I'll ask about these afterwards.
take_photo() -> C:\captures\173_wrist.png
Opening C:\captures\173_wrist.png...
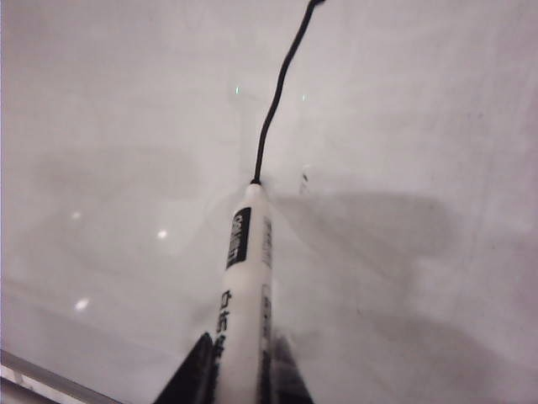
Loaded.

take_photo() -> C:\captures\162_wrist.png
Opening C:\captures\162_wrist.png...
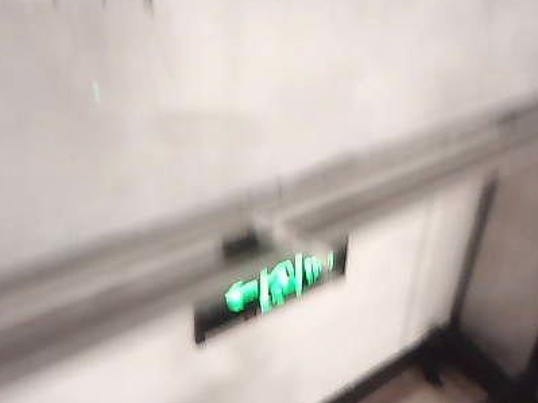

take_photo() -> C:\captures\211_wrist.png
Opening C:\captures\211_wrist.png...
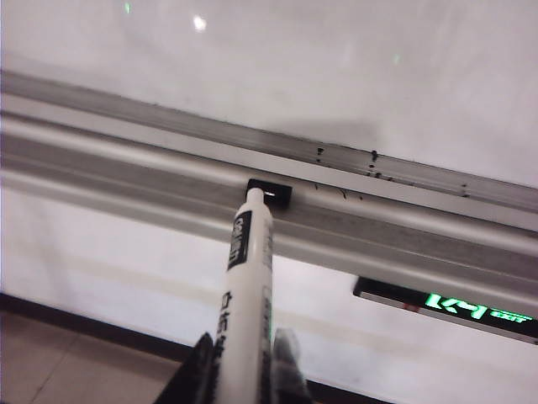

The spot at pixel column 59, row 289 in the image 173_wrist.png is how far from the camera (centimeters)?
24.7 cm.
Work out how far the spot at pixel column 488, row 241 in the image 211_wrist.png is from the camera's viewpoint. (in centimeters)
Looks like 25.9 cm.
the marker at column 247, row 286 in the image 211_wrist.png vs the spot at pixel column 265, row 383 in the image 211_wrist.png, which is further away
The marker at column 247, row 286 in the image 211_wrist.png is the more distant one.
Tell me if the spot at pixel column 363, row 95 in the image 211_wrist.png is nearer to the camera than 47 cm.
Yes.
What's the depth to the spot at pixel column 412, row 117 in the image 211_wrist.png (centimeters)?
The depth is 23.9 cm.
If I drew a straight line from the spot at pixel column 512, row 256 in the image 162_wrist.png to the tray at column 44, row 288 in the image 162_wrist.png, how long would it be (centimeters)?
Best guess: 128.2 cm.
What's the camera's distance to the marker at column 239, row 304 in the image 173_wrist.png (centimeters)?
The marker at column 239, row 304 in the image 173_wrist.png sits about 10.3 cm away.
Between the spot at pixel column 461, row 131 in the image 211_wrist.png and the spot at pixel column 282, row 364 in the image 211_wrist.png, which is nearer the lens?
I'd say the spot at pixel column 282, row 364 in the image 211_wrist.png.
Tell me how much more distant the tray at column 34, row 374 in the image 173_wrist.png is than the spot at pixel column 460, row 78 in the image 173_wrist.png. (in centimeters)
By about 18.1 cm.
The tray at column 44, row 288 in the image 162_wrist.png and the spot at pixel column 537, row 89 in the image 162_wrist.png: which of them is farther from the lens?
The spot at pixel column 537, row 89 in the image 162_wrist.png sits farther back.
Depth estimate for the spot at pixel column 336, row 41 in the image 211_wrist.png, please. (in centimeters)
I'd estimate 22.0 cm.
